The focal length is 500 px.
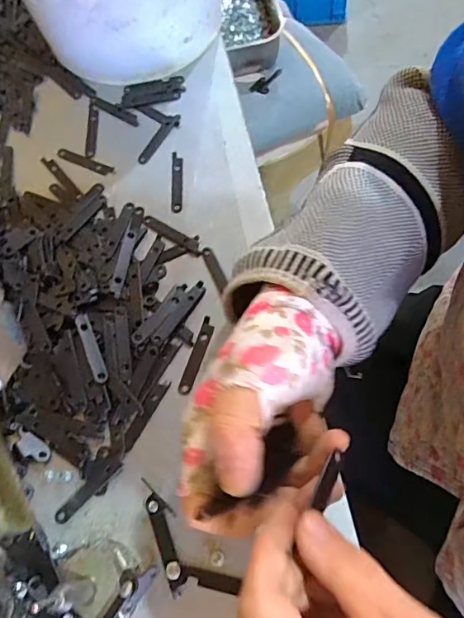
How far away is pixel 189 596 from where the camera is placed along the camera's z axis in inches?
10.67

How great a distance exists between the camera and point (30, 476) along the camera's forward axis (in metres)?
0.305

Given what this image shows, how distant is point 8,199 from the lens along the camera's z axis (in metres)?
0.396

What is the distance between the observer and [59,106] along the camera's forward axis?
1.433ft

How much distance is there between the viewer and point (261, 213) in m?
0.368

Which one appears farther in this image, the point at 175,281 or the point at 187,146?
the point at 187,146

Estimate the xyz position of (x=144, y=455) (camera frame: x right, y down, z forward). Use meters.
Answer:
(-0.055, 0.091, 0.306)

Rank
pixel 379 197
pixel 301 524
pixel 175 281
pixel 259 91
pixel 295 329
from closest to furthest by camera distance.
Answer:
pixel 301 524 → pixel 295 329 → pixel 379 197 → pixel 175 281 → pixel 259 91

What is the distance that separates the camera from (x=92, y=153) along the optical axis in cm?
41.1

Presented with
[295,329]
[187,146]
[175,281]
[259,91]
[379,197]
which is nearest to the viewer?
[295,329]

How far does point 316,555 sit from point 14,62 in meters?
0.469

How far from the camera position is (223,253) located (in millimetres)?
357

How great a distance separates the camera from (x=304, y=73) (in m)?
0.770

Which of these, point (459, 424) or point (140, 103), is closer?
point (459, 424)

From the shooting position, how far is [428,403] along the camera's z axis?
392mm

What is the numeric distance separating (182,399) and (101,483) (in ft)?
0.228

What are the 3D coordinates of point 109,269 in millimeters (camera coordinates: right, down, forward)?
(-87, -28, 355)

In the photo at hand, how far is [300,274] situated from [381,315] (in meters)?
0.068

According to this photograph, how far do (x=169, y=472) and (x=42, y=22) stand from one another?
0.361 meters

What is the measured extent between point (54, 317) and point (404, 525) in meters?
0.382

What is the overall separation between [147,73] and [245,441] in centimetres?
35.3

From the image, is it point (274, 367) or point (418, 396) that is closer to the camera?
point (274, 367)

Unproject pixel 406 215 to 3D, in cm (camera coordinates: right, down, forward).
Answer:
(10.3, -5.5, 29.4)
